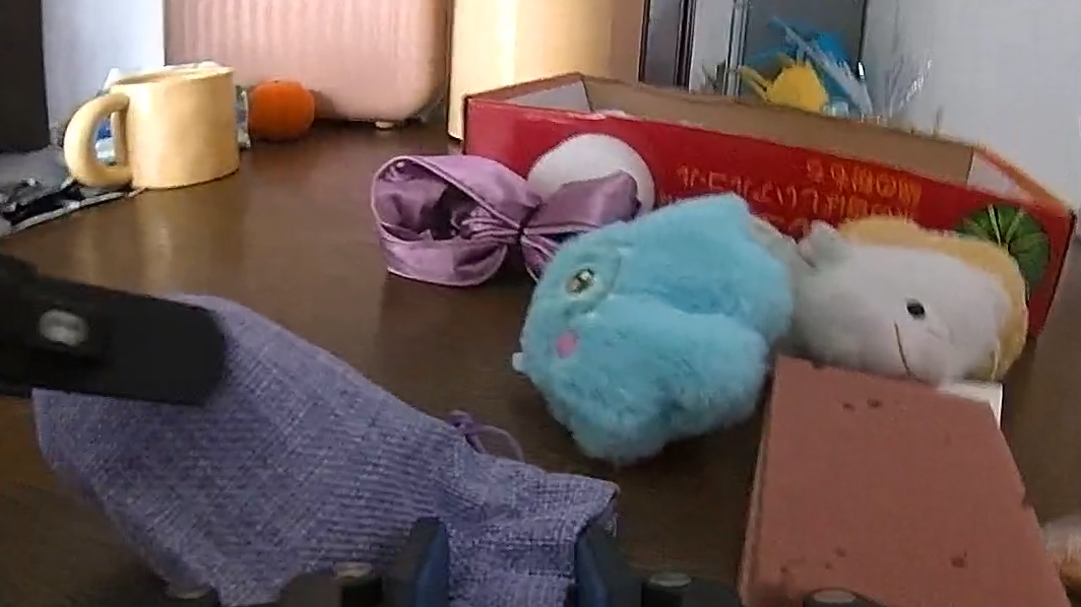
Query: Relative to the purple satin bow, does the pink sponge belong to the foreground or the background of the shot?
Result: The foreground.
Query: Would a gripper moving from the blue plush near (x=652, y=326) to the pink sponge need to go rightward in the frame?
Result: Yes.
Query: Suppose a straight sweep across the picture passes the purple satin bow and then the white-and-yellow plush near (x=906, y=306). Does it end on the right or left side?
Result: Right.
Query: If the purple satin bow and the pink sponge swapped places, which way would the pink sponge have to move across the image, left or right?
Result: Left.
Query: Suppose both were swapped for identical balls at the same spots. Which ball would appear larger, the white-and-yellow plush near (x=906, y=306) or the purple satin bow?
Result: The white-and-yellow plush.
